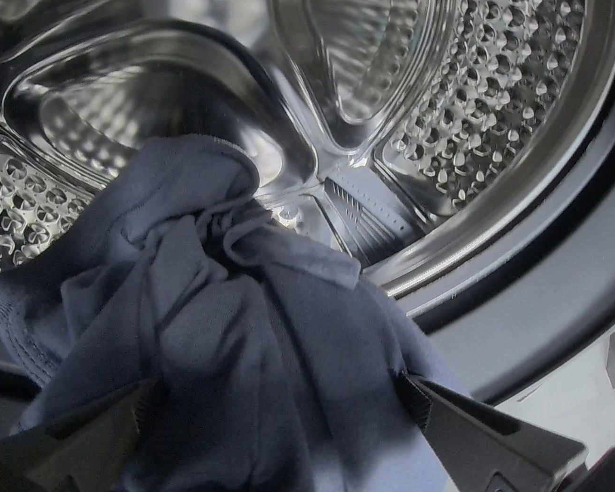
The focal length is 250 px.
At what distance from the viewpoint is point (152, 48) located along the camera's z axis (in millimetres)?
155

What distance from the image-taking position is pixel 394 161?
30.2cm

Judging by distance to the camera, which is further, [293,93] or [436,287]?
[293,93]

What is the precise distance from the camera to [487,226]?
118 mm

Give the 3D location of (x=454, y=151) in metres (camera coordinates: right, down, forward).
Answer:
(0.162, -0.104, 0.242)

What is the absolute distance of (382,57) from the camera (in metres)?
0.25

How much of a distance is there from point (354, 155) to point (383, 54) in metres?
0.14

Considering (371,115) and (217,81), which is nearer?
(217,81)

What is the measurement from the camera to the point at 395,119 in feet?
0.97

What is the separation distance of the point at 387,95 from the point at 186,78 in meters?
0.24

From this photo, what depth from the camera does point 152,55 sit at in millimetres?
160

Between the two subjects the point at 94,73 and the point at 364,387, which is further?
the point at 94,73

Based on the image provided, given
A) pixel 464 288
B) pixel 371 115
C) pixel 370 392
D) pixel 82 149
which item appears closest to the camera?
pixel 370 392

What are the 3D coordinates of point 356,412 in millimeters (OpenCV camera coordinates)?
(20, 64, 83)

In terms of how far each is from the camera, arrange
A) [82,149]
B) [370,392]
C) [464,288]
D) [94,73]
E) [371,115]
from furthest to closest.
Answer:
[371,115] > [82,149] > [94,73] > [464,288] > [370,392]

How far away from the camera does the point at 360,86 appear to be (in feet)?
0.89

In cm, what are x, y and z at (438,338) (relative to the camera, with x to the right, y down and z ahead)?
(6.6, 4.5, 11.1)

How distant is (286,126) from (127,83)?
17.4 centimetres

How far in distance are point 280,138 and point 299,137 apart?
0.078 ft

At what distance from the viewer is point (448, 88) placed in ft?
0.77

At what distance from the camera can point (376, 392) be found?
89mm

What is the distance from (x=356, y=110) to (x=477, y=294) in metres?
0.27

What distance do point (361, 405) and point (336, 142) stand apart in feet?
0.98
